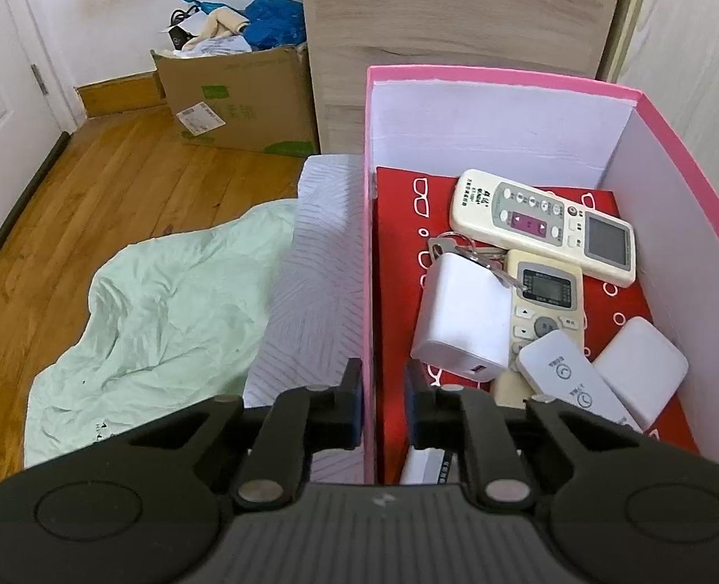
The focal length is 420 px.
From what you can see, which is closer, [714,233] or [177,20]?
[714,233]

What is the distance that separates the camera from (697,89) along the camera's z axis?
448 mm

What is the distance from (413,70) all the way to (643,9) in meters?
0.446

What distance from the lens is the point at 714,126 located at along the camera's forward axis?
49.1cm

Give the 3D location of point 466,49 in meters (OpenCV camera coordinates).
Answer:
(0.153, -0.353, 0.527)

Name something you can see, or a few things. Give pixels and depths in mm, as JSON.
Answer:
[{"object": "white charger", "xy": [461, 318], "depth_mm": 210}, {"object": "smaller remote", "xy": [546, 301], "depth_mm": 239}, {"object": "green sheet", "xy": [151, 318], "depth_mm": 626}, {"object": "white power bank", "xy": [642, 368], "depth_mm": 202}, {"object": "bed", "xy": [292, 318], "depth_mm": 268}, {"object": "pink box", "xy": [715, 239], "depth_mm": 178}]

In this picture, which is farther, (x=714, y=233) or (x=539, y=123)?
(x=539, y=123)

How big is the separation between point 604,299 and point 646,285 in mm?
40

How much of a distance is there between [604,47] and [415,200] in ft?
1.561

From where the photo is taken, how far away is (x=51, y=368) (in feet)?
1.824

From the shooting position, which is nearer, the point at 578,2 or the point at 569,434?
the point at 569,434

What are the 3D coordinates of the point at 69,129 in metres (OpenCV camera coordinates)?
(-0.913, -0.487, 1.010)

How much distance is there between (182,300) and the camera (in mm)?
655

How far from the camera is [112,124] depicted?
40.54 inches

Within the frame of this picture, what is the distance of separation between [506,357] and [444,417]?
0.126 metres

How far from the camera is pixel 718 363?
0.174 metres

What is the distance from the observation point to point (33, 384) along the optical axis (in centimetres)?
55.4

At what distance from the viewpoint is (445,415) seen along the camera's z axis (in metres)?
0.093
